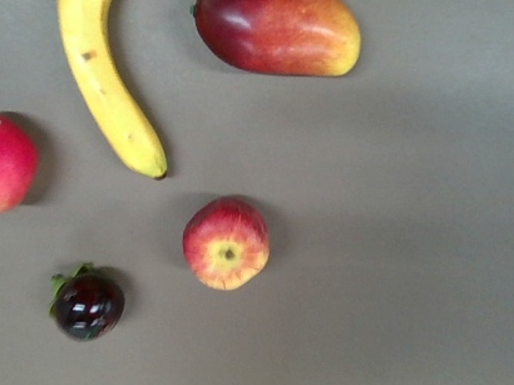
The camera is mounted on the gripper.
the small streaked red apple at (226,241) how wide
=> About 7.1 cm across.
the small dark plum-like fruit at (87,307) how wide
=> Somewhere near 7.1 cm.
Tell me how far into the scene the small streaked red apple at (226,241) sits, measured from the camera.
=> That's 37.3 cm.
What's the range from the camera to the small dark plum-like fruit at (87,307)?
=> The small dark plum-like fruit at (87,307) sits about 41.2 cm away.
